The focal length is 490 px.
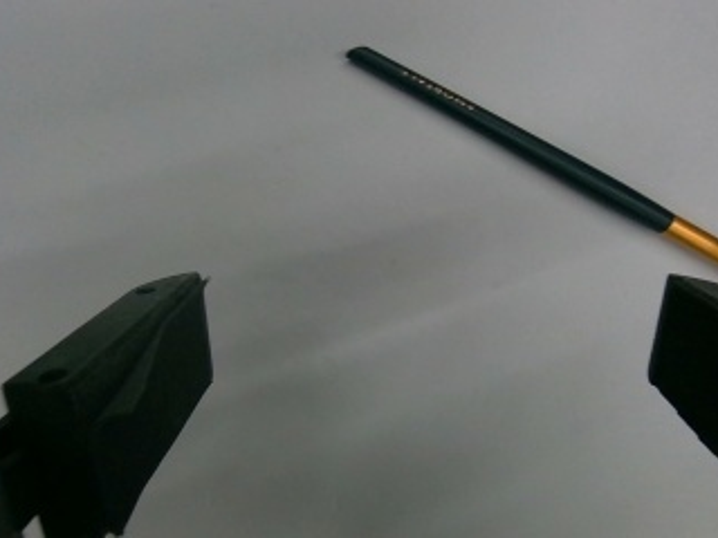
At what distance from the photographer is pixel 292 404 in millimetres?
137

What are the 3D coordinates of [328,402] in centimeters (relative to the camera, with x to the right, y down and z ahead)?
(-0.8, 3.8, 13.9)

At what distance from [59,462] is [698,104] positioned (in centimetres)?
19.1

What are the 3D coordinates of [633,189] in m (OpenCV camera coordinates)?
(0.087, -0.025, 0.149)

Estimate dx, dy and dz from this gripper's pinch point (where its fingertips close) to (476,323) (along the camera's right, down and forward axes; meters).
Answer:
(0.020, 0.009, 0.032)

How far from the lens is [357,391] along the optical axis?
140 millimetres

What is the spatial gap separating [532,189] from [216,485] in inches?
4.91

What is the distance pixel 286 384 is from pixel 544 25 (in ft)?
0.430

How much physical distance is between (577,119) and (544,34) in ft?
0.091

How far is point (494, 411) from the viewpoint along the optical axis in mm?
146

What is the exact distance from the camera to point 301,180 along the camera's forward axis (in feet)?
0.446

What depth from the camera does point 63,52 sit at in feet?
0.415

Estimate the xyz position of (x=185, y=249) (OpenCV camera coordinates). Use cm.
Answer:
(-4.6, -0.5, 13.2)

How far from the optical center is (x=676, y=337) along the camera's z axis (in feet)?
0.280

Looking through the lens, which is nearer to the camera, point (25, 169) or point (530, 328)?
point (25, 169)

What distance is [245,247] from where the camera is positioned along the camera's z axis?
0.134 metres

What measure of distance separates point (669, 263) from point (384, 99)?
106 mm

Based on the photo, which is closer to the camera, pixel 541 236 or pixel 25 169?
pixel 25 169

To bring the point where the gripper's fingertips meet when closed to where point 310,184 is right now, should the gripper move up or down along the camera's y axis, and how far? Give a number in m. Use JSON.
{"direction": "up", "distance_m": 0.031}

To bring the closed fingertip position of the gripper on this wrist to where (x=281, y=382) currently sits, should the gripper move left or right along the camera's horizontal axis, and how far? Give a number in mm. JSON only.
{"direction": "left", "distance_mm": 37}

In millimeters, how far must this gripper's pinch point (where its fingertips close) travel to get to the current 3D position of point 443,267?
32

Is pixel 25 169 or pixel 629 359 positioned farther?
pixel 629 359

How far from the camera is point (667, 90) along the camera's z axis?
15.1cm

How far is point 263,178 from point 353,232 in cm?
2.9

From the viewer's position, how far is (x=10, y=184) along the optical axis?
12.6 cm
